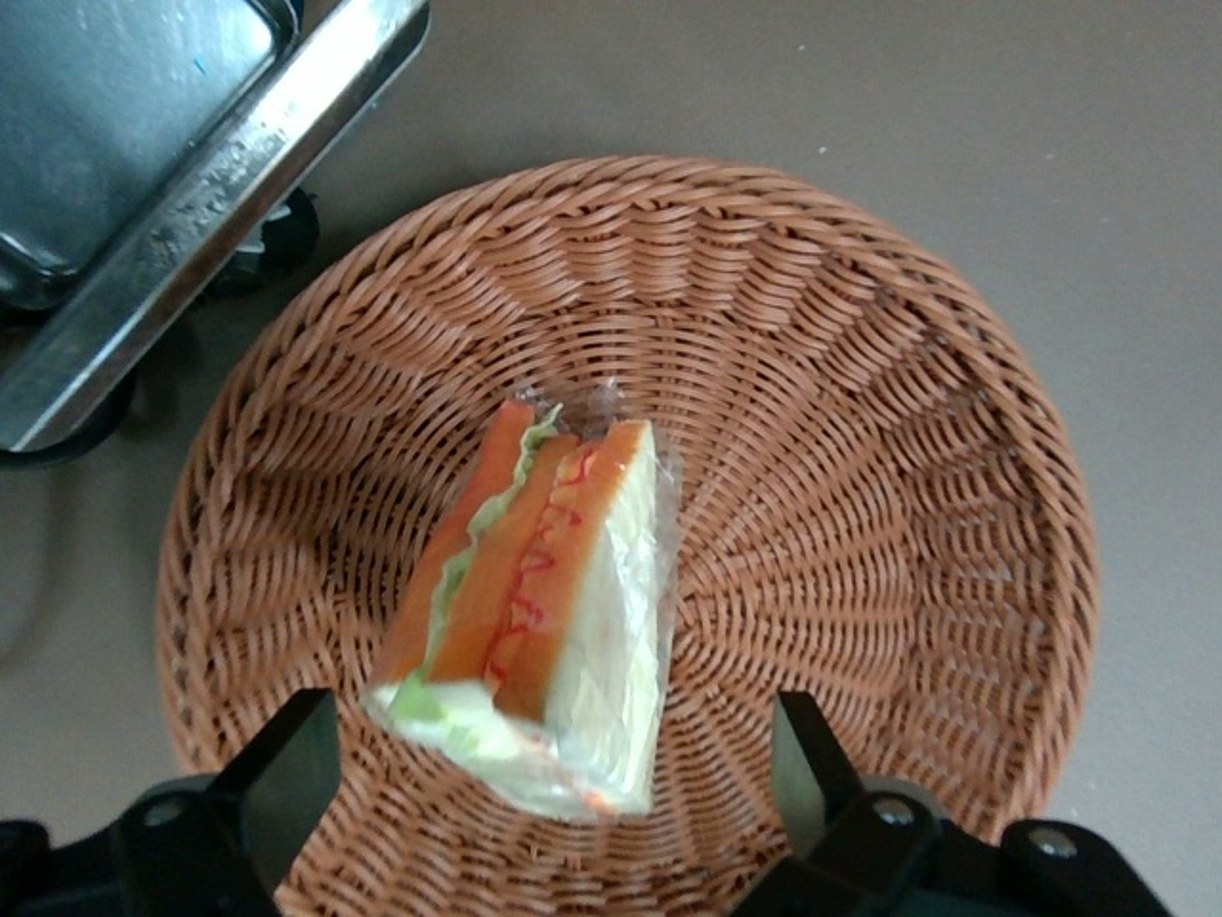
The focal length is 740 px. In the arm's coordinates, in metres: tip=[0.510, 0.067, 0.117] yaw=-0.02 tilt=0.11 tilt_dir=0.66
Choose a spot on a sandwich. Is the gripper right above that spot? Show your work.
Sandwich: pixel (543, 602)
Going straight down, the gripper lands at: (561, 705)
Gap right in the picture ≈ -0.003 m
Gap up in the picture ≈ 0.022 m
Picture right, in the arm's axes = (cos(yaw), sin(yaw)) = (cos(-0.02), sin(-0.02)) = (1.000, -0.020)
Picture up, in the arm's axes = (-sin(yaw), cos(yaw)) = (0.020, 1.000)
Move = gap right * picture right + gap up * picture up = -0.003 * (1.000, -0.020) + 0.022 * (0.020, 1.000) = (-0.003, 0.022) m
New position = tip + move = (0.510, 0.067) + (-0.003, 0.022) = (0.507, 0.089) m
Length of the move = sqrt((-0.003)^2 + 0.022^2) = 0.022 m
Lined up (within 0.02 m)? 0.022 >= 0.02, so no
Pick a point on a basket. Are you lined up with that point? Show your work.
Basket: pixel (879, 478)
Going straight down, the gripper lands at: (561, 705)
Gap right in the picture ≈ 0.118 m
Gap up in the picture ≈ 0.037 m
Picture right, in the arm's axes = (cos(yaw), sin(yaw)) = (cos(-0.02), sin(-0.02)) = (1.000, -0.020)
Picture up, in the arm's axes = (-sin(yaw), cos(yaw)) = (0.020, 1.000)
Move = gap right * picture right + gap up * picture up = 0.118 * (1.000, -0.020) + 0.037 * (0.020, 1.000) = (0.119, 0.035) m
New position = tip + move = (0.510, 0.067) + (0.119, 0.035) = (0.629, 0.102) m
Length of the move = sqrt(0.119^2 + 0.035^2) = 0.124 m
Lined up (within 0.02 m)? 0.124 >= 0.02, so no
